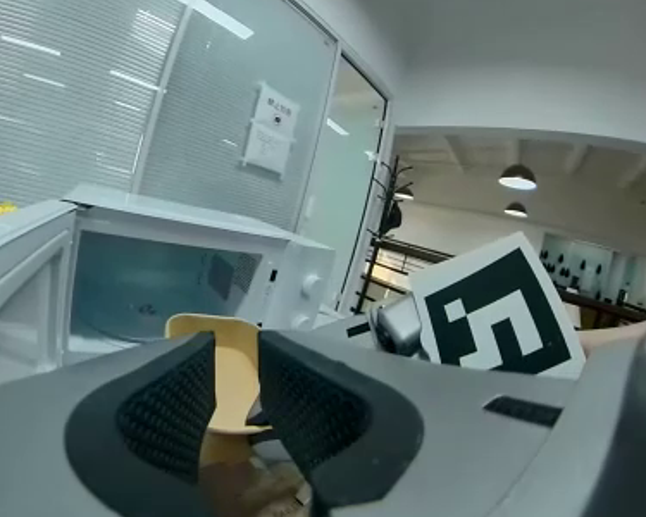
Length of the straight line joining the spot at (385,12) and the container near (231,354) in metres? Approximately 3.08 meters.
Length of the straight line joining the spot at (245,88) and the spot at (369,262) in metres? Approximately 1.91 meters.
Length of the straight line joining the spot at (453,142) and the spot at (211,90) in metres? Approximately 4.15 meters.
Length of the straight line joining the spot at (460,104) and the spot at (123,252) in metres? Approximately 2.75 meters.
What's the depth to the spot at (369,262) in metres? Approximately 2.60 meters.
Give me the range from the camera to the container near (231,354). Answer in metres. Approximately 0.28 meters.
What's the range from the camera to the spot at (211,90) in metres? Approximately 0.99 meters.
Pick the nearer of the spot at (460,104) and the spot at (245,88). The spot at (245,88).
